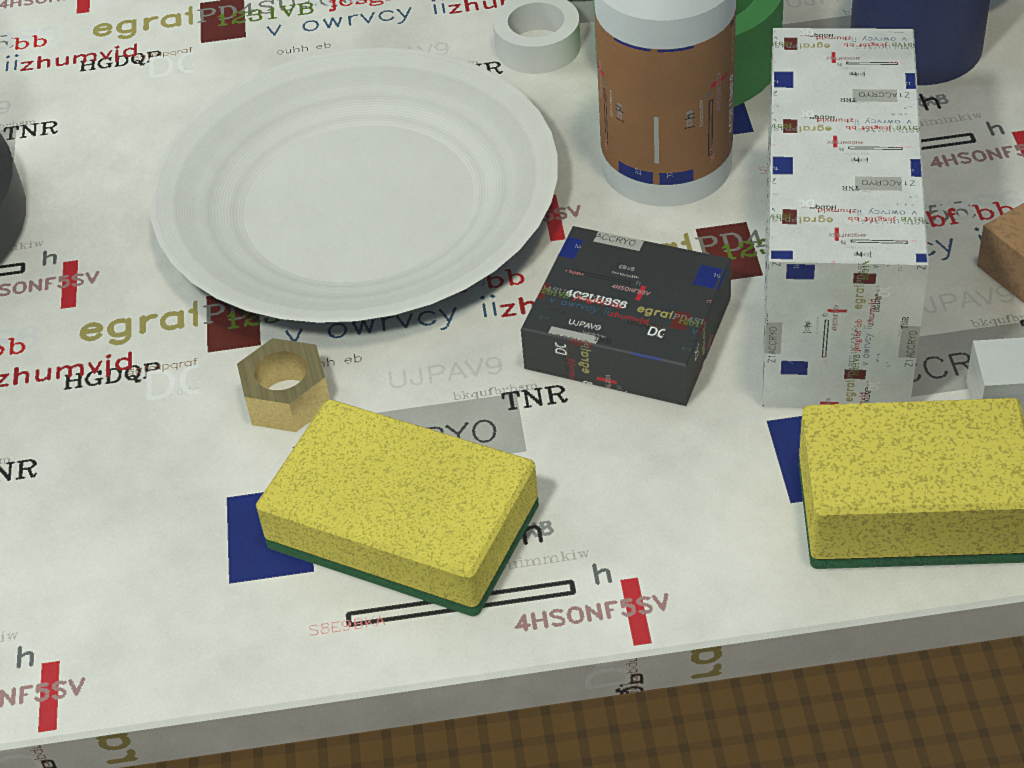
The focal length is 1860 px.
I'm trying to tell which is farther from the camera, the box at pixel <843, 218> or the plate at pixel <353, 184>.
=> plate
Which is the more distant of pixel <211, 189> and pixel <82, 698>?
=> pixel <211, 189>
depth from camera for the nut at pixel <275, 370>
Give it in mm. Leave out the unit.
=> 892
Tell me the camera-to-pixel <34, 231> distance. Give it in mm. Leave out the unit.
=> 984
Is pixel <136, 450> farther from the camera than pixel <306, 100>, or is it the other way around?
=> pixel <306, 100>
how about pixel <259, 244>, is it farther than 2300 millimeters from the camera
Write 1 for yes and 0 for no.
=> 0
